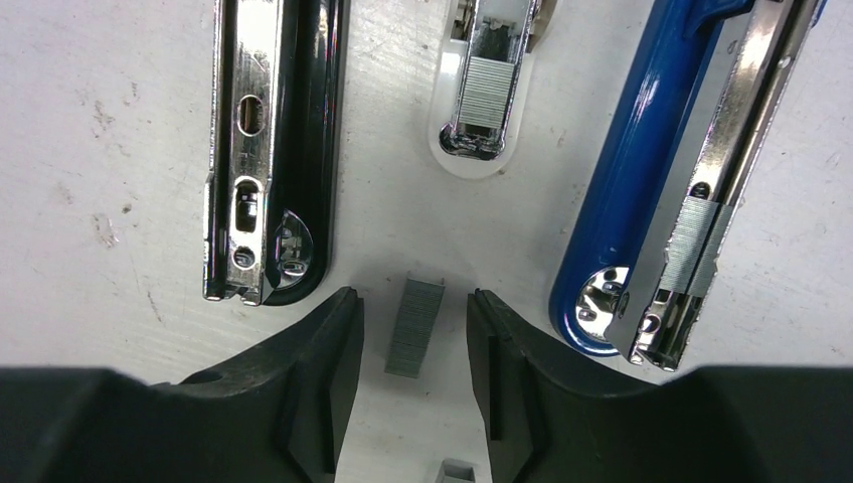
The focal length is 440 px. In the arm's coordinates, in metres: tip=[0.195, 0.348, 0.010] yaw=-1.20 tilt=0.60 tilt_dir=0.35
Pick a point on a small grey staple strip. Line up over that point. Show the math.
Small grey staple strip: at (421, 294)
Spot straight below the gripper: (414, 292)
Offset right in the image ≈ 0.002 m
Offset up in the image ≈ -0.001 m
Image right, in the arm's axes = (cos(yaw), sin(yaw)) = (cos(-1.20), sin(-1.20)) = (0.362, -0.932)
Image up, in the arm's axes = (-sin(yaw), cos(yaw)) = (0.932, 0.362)
Move = offset right · image right + offset up · image up = 0.002 · (0.362, -0.932) + (-0.001) · (0.932, 0.362) = (0.000, -0.002) m
Goal = tip + move = (0.195, 0.348) + (0.000, -0.002) = (0.195, 0.346) m
Distance to move = √(0.000² + (-0.002)²) = 0.002 m
Already lined up (within 0.02 m)? 0.002 < 0.02, so yes
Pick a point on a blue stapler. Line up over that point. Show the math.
Blue stapler: at (720, 45)
Spot straight below the gripper: (414, 292)
Offset right in the image ≈ 0.078 m
Offset up in the image ≈ 0.077 m
Image right, in the arm's axes = (cos(yaw), sin(yaw)) = (cos(-1.20), sin(-1.20)) = (0.362, -0.932)
Image up, in the arm's axes = (-sin(yaw), cos(yaw)) = (0.932, 0.362)
Move = offset right · image right + offset up · image up = 0.078 · (0.362, -0.932) + 0.077 · (0.932, 0.362) = (0.100, -0.045) m
Goal = tip + move = (0.195, 0.348) + (0.100, -0.045) = (0.295, 0.303) m
Distance to move = √(0.100² + (-0.045)²) = 0.110 m
Already lined up (within 0.02 m)? 0.110 ≥ 0.02, so no
